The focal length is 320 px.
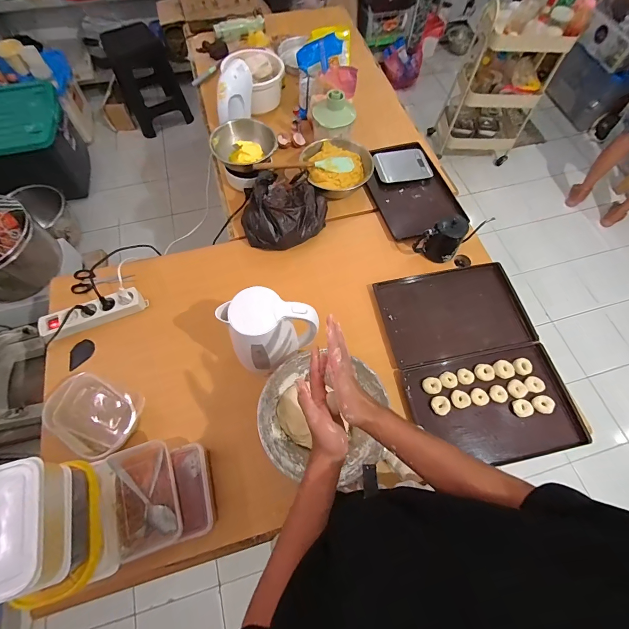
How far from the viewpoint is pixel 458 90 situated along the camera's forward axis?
1.81 m

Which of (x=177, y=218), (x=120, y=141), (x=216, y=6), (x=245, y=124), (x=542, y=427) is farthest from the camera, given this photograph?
(x=120, y=141)

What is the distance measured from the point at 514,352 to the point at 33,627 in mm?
1733

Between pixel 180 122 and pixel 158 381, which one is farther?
pixel 180 122

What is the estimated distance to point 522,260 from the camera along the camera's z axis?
5.880 feet

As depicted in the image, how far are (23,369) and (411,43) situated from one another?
2.78 metres

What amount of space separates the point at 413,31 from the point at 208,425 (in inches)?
99.92

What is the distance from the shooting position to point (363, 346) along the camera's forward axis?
3.123 feet

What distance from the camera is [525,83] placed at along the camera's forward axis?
1589mm

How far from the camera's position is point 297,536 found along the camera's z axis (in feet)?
1.29

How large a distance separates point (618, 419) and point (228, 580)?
1.78 meters

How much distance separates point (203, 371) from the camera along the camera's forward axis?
779mm

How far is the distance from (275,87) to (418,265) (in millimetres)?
771

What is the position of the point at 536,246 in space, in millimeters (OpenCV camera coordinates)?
(1257, -388, 1834)

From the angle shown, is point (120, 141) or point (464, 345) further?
point (120, 141)

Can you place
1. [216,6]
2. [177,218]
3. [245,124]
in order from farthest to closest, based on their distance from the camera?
[177,218], [216,6], [245,124]

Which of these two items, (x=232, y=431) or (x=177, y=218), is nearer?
(x=232, y=431)

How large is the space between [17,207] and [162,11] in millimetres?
1035

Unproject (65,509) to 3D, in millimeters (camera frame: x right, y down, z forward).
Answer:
(-366, 286, 476)

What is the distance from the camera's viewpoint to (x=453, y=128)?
1811 millimetres

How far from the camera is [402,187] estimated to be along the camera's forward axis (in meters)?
1.02

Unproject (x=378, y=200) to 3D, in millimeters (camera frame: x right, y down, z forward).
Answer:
(198, -351, 998)

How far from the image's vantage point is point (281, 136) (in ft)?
3.55
